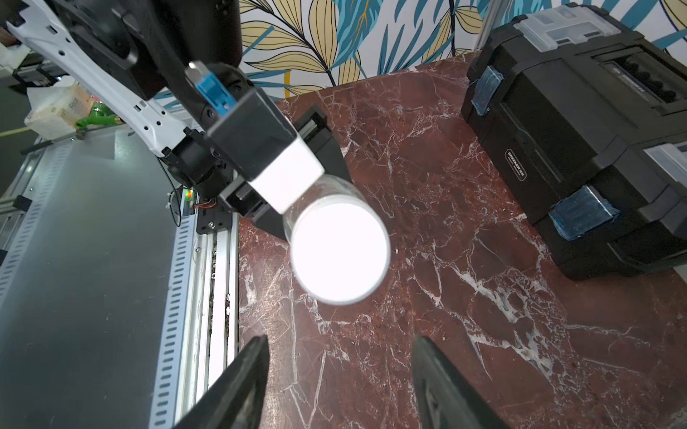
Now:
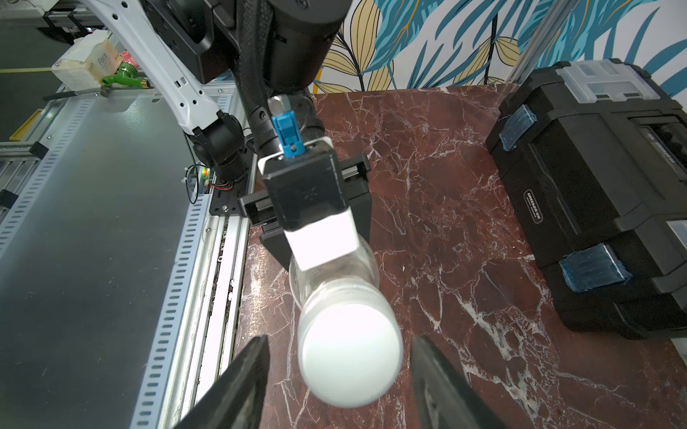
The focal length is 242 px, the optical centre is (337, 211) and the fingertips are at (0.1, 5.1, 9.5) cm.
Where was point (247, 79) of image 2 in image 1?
[169, 73]
